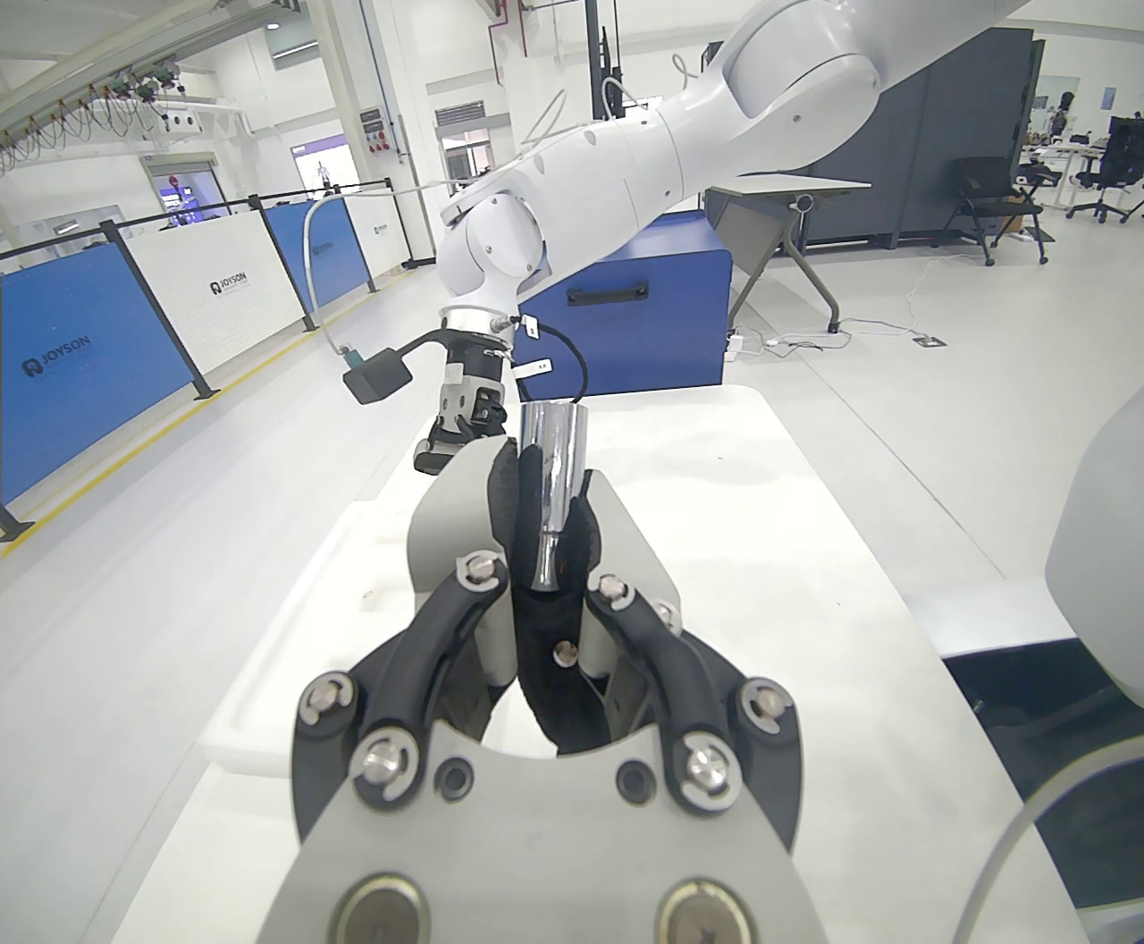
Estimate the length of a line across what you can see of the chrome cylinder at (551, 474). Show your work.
Actual size ≈ 5.6 cm
Endpoints: (547, 591), (554, 400)
Apparent size = sqrt((554 - 547)^2 + (591 - 400)^2) = 191 px
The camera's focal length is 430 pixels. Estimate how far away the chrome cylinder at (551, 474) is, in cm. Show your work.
Distance from the camera = focal length * actual size / apparent size = 430 * 5.6 / 191 = 12.6 cm
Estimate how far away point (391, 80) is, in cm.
451.5
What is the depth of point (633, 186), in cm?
36.8
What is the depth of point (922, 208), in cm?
343.7
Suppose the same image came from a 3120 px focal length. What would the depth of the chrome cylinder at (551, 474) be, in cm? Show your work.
Distance from the camera = focal length * actual size / apparent size = 3120 * 5.6 / 191 = 91.5 cm
